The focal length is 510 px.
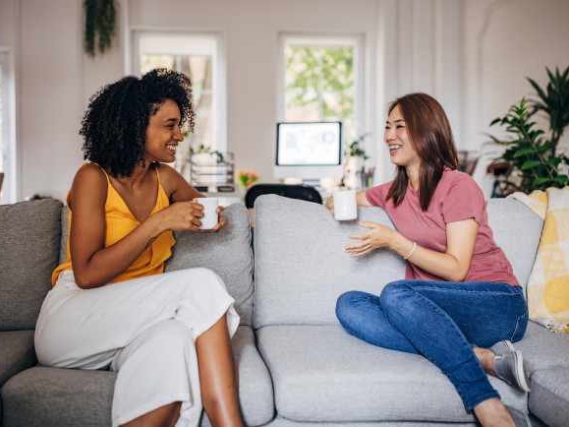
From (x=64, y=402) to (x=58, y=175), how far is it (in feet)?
13.9

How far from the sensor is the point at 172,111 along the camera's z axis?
158 centimetres

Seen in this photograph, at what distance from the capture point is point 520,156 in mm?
2790

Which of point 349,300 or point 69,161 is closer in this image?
point 349,300

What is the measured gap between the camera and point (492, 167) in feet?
15.1

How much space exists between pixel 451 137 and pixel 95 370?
1279 millimetres

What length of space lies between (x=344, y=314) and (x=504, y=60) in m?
4.72

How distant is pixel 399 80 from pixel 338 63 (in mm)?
765

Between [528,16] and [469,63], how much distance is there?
0.69 metres

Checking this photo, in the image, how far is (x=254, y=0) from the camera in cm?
542

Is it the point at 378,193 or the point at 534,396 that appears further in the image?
the point at 378,193

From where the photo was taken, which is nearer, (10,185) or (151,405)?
(151,405)

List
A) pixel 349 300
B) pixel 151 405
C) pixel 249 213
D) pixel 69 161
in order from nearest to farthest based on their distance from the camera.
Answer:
1. pixel 151 405
2. pixel 349 300
3. pixel 249 213
4. pixel 69 161

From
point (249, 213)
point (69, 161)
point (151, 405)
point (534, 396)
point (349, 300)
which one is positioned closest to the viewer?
point (151, 405)

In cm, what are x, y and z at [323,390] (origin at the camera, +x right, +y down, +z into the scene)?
(10, 45, 130)

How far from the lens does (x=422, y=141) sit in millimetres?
1646

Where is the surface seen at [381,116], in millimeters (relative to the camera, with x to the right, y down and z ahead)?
(1028, -1022, 5415)

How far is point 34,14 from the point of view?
498 cm

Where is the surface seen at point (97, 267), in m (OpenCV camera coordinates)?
(-0.48, 0.14, 1.34)

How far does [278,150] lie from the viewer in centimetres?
415

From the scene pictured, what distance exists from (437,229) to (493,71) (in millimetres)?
4483

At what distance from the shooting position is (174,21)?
5.39 metres

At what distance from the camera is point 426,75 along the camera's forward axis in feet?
17.5
